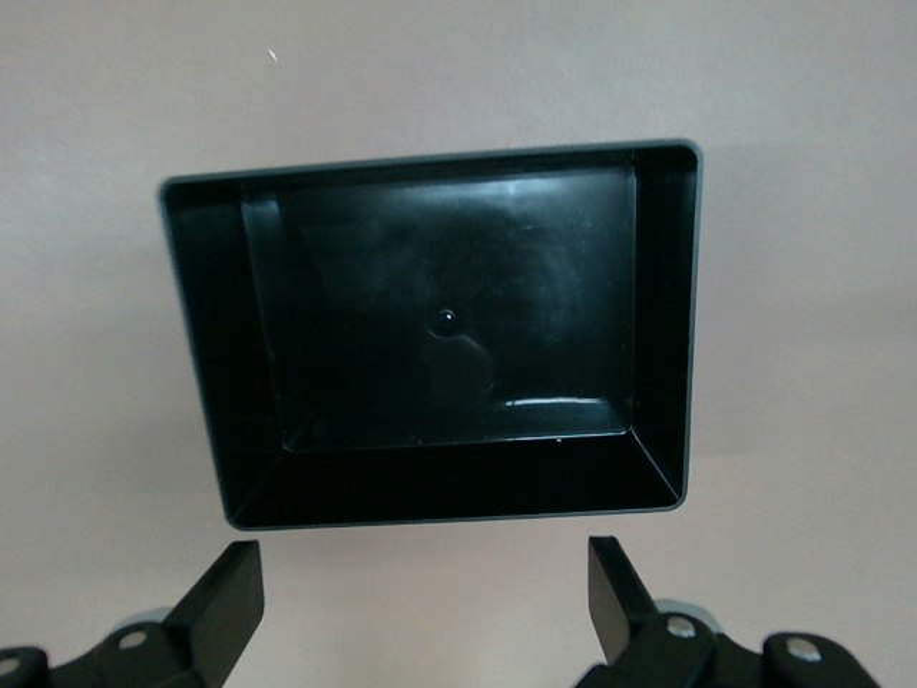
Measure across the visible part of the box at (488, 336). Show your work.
Real size ≈ 31.7 cm
Opposite edges: (194, 355), (690, 323)
Apparent size = √((690 − 194)² + (355 − 323)²) = 497 px
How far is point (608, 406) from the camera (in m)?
0.461
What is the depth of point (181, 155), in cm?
41.7
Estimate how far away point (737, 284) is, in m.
0.428
